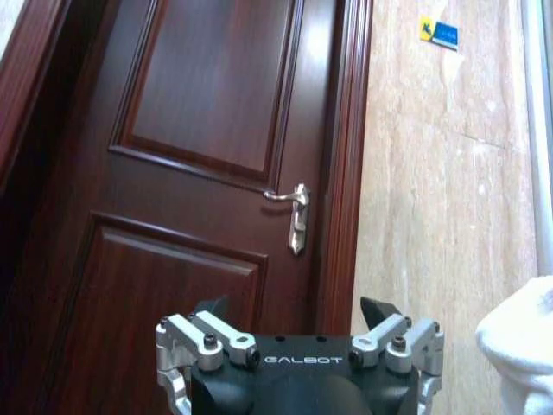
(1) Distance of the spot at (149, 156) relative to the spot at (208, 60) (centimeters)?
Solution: 27.8 centimeters or so.
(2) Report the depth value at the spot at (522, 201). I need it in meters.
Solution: It's about 0.773 meters away.
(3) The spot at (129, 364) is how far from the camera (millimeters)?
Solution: 644 millimeters from the camera.
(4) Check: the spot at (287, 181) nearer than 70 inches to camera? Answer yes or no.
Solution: Yes.
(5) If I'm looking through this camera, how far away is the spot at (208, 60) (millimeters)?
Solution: It's roughly 830 millimeters from the lens.
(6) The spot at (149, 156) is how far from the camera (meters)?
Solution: Its depth is about 0.745 meters.
